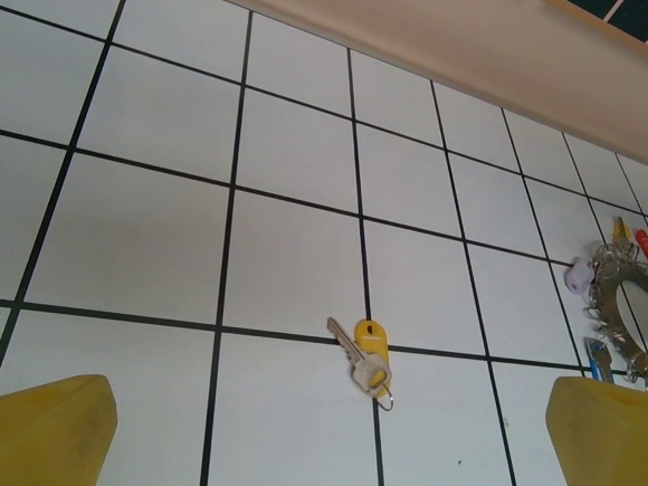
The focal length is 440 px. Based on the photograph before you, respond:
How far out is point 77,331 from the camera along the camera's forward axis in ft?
0.73

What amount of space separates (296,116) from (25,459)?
1.056 feet

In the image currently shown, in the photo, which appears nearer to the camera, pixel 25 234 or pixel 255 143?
pixel 25 234

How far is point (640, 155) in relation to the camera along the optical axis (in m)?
0.61

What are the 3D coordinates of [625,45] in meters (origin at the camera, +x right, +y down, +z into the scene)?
(0.338, -0.222, 0.486)

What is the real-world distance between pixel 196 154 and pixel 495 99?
1.260 feet

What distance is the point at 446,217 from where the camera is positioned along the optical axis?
37.9cm

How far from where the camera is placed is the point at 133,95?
11.92 inches

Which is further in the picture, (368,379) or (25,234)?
(368,379)

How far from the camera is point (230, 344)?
25.2cm

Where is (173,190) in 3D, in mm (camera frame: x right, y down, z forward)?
(-96, -34, 282)

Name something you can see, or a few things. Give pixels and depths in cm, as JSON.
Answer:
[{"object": "loose yellow-headed key", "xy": [368, 348], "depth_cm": 28.5}]

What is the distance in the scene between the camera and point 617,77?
52.3 centimetres

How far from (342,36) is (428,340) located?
1.046 ft

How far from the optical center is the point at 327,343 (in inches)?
10.95

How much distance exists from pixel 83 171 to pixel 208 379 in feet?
0.47

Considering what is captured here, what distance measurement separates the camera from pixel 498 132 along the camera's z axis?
1.573 ft

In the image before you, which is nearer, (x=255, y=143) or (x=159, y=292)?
(x=159, y=292)
